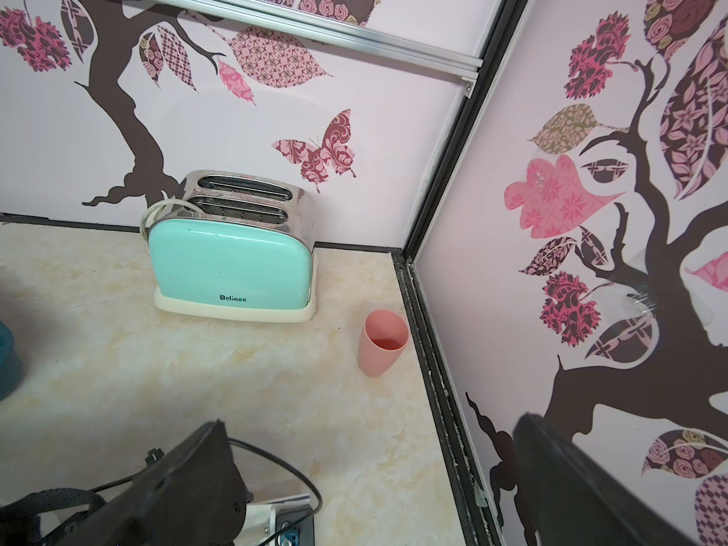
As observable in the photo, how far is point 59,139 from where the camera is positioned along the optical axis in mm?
566

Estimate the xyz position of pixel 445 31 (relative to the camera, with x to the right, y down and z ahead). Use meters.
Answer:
(0.142, -0.394, 0.517)

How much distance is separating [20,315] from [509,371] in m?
0.772

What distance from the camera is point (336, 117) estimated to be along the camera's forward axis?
1.997ft

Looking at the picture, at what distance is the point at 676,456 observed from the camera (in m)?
0.270

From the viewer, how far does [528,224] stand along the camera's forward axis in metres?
0.453

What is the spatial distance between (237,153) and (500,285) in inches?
22.26

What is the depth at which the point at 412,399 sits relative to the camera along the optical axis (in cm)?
55.2

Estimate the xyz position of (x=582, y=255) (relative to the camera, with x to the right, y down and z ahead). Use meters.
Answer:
(0.268, -0.020, 0.366)

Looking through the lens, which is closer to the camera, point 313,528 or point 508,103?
point 313,528

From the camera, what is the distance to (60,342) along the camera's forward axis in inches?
19.05

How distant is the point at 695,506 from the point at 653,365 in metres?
0.106

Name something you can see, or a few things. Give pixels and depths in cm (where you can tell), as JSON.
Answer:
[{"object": "mint toaster", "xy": [230, 264], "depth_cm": 48.8}, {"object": "pink cup", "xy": [382, 345]}]

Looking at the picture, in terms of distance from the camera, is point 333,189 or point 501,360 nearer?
point 501,360

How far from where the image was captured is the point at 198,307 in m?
0.542

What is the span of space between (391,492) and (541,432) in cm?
45.0

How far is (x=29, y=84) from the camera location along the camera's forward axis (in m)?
0.505

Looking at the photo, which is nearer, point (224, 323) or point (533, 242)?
point (533, 242)
